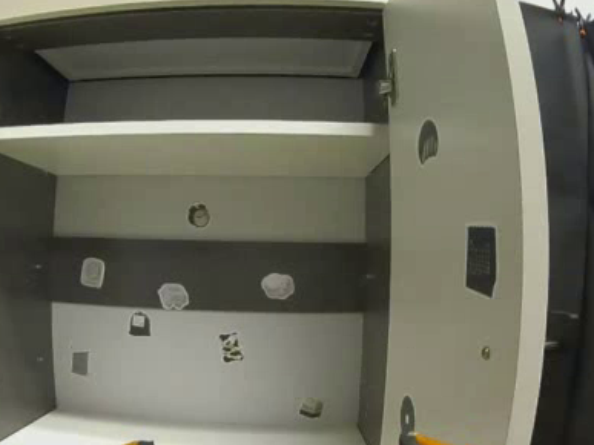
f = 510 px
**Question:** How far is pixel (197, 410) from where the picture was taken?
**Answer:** Approximately 0.781 m

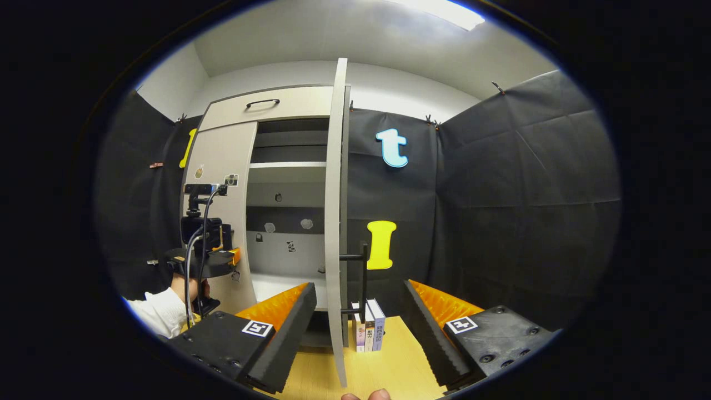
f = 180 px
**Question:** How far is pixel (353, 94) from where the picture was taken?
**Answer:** Approximately 1.180 m

